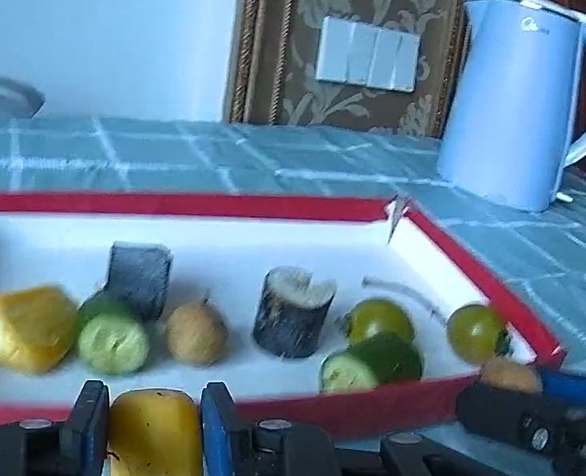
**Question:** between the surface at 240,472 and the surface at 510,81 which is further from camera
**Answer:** the surface at 510,81

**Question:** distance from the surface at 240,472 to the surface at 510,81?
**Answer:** 0.620m

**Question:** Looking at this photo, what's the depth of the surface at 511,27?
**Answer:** 0.607m

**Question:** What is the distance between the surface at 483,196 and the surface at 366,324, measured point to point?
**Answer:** 0.412m

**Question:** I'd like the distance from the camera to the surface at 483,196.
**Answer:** 0.654m

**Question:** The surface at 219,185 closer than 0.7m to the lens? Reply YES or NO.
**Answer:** YES

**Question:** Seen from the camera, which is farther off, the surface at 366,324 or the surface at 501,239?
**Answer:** the surface at 501,239

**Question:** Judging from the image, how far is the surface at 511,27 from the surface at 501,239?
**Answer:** 0.245m

